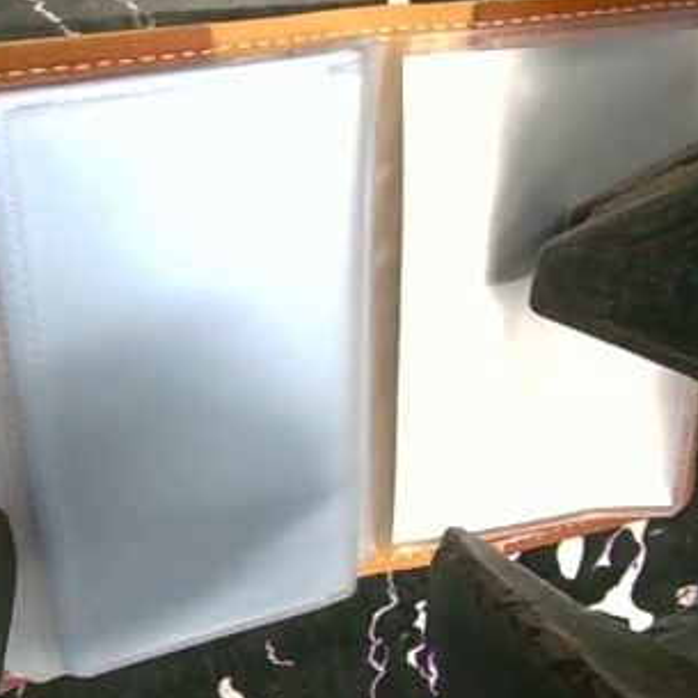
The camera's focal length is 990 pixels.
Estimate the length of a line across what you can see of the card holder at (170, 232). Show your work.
Real size ≈ 10.0 cm
Edge pixels: (270, 20), (326, 603)
Size in the image = √((326 − 270)² + (603 − 20)²) = 586 px
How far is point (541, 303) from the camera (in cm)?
15.4
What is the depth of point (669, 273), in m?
0.139
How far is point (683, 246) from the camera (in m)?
0.136
